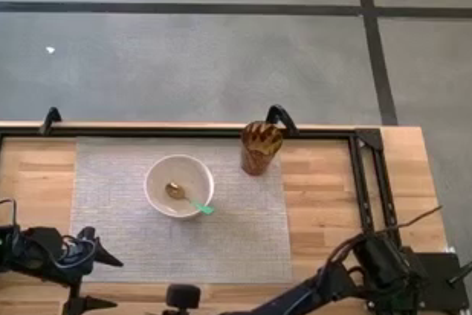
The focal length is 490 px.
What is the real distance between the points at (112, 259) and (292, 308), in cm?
39.2
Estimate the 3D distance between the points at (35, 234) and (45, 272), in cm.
10.0
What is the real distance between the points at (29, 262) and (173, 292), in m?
0.255
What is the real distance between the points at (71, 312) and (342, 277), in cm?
45.8
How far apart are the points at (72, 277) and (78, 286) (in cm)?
2.7
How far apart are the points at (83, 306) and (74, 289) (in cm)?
4.6
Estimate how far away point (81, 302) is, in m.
0.869
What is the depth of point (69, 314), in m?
0.856
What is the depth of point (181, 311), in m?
0.881
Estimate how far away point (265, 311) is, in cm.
71.3
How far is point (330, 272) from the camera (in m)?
0.672
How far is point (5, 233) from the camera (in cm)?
86.9
